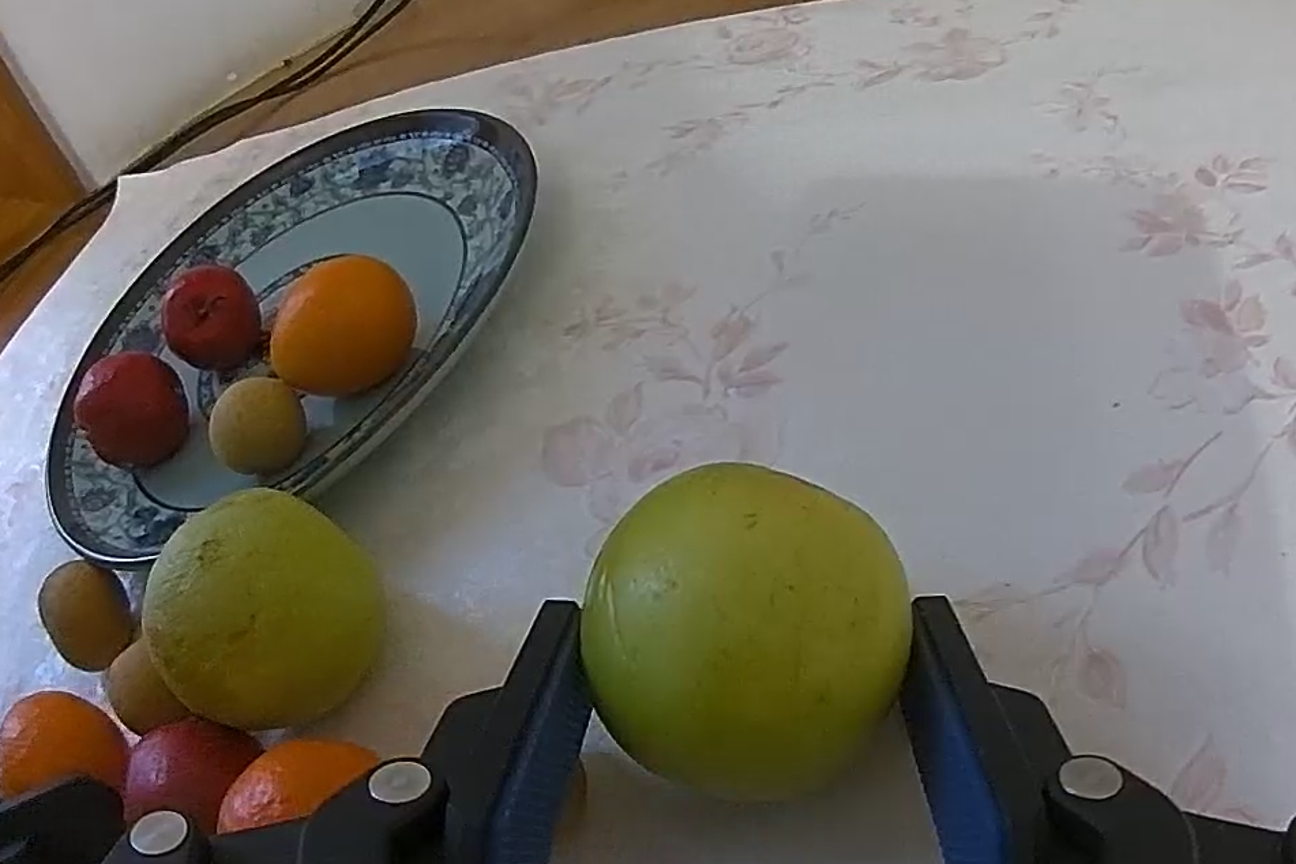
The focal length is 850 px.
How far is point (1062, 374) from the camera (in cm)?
15.4
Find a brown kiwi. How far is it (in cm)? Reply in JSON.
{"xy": [85, 612], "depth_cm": 14.9}
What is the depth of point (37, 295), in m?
0.34
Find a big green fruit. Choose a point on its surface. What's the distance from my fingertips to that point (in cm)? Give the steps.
Where the fingertips would meet: pixel (753, 644), depth ≈ 12.9 cm
Big green fruit: pixel (744, 612), depth ≈ 9.6 cm
Ahead = object depth - fingertip depth = 9.6 - 12.9 = -3.3 cm
Right of the fingertips ≈ -0.1 cm
Down from the fingertips ≈ -1.3 cm
Total distance = √(ahead² + right² + down²) = √((-3.3)² + (-0.1)² + (-1.3)²) = 3.5 cm
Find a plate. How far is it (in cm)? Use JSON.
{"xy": [434, 194], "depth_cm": 24.3}
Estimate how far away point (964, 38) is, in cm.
24.6
